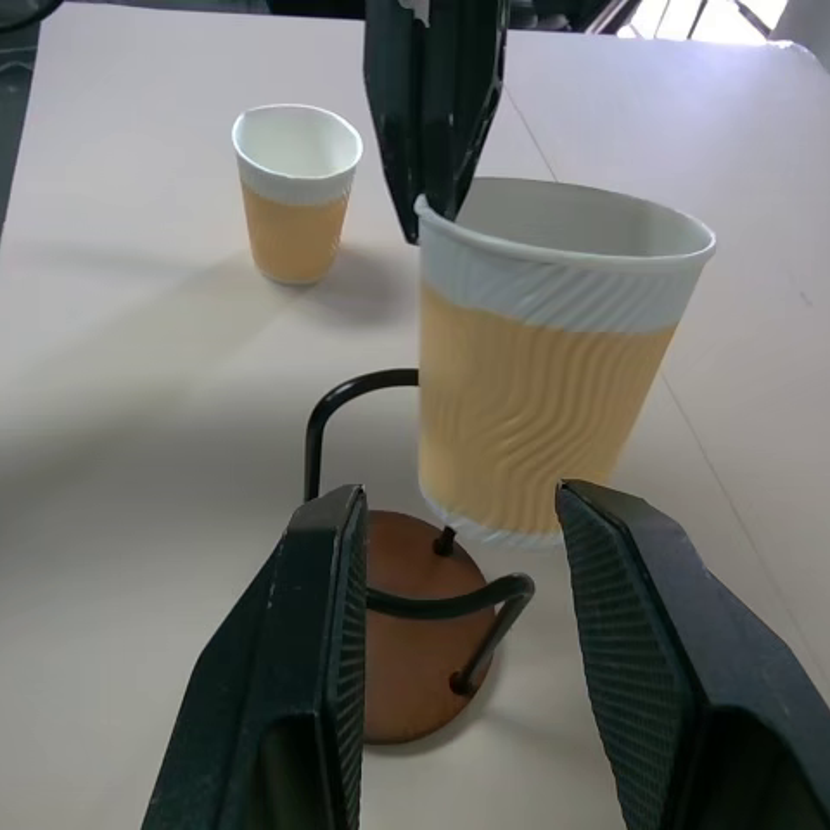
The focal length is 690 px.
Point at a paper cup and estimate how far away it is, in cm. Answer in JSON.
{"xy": [300, 151], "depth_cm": 40.7}
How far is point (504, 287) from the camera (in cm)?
15.2
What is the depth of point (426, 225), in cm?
16.0
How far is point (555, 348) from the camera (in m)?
0.159
